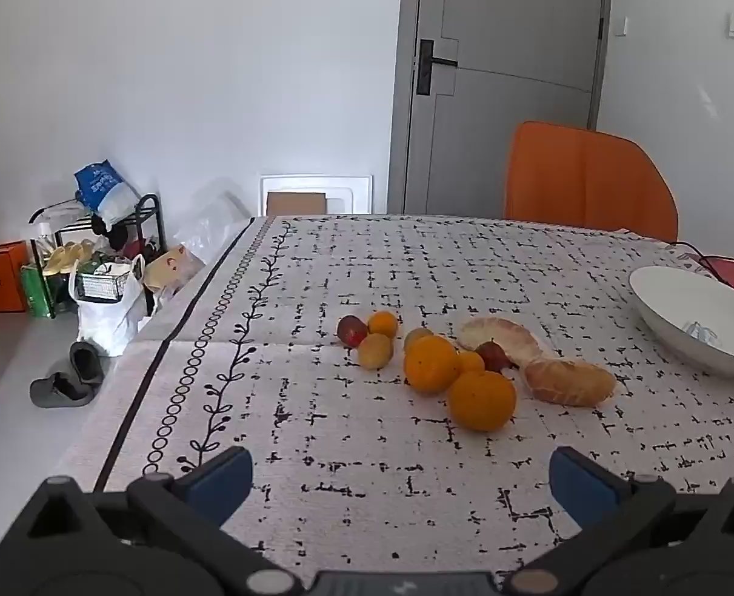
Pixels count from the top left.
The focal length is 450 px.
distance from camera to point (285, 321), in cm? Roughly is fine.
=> 39 centimeters or so.
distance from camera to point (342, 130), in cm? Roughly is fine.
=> 176 centimeters or so.
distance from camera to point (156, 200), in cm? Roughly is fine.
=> 181 centimeters or so.
